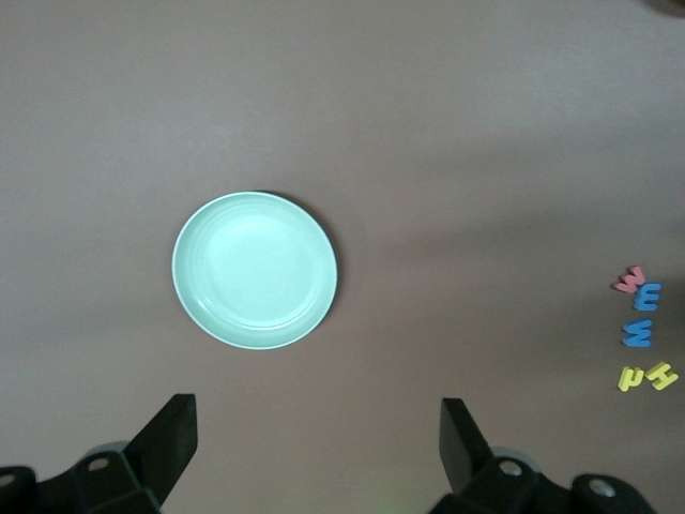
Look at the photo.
1. Give the lateral move that would center the gripper on the green plate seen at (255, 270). (Unit: cm) Number only. Count left as positive.
10.4
2. How deep is the green plate relative to the fingertips, in the gripper's pointing direction? (Unit: cm) Number only.
36.2
3. How much up-down offset separates the green plate from the TCP's approach line in the tool frame? (Unit: cm) Number only. Positive means up.
1.9
